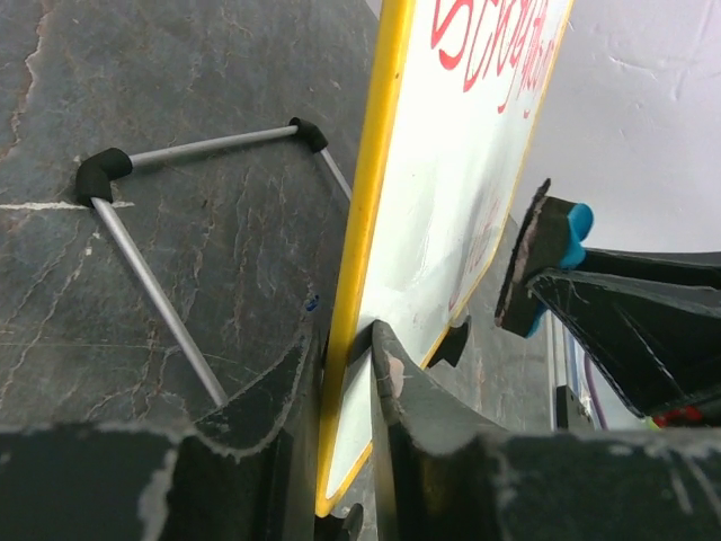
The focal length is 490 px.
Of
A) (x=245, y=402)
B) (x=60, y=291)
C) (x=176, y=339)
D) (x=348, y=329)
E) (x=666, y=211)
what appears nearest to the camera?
(x=245, y=402)

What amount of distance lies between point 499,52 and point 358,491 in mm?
194

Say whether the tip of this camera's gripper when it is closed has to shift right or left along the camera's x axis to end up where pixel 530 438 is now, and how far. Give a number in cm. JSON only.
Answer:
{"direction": "right", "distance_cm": 1.7}

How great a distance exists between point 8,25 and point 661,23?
0.48 meters

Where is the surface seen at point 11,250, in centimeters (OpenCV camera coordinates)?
(-10.7, -0.6, 14.5)

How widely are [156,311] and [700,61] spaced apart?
507 millimetres

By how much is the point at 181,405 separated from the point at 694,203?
57.1cm

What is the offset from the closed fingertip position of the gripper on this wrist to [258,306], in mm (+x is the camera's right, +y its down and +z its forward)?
(-41, -3, 66)

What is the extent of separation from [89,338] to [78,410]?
0.02 m

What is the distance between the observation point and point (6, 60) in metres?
0.16

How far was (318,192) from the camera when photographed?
28.1 centimetres

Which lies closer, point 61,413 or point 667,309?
point 61,413

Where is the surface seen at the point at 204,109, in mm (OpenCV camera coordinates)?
(-75, -77, 231)

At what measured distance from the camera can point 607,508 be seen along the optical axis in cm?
3.1

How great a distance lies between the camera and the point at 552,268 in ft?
0.74

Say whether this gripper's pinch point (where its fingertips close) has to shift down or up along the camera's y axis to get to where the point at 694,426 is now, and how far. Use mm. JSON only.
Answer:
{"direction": "down", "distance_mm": 49}

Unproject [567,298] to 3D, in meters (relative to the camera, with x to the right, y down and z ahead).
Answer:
(0.095, 0.013, 0.226)

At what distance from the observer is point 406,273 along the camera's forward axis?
153mm

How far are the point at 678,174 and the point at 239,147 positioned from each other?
480 millimetres

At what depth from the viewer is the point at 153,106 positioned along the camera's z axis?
0.21 meters

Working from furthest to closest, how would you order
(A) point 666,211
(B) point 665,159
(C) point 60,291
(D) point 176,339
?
(A) point 666,211 > (B) point 665,159 > (D) point 176,339 > (C) point 60,291

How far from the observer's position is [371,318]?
0.14 m

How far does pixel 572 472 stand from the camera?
0.107ft

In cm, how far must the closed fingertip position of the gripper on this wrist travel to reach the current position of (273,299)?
8.3

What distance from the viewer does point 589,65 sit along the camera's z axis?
463mm

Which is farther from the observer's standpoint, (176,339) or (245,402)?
(176,339)

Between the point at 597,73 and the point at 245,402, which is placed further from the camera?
the point at 597,73
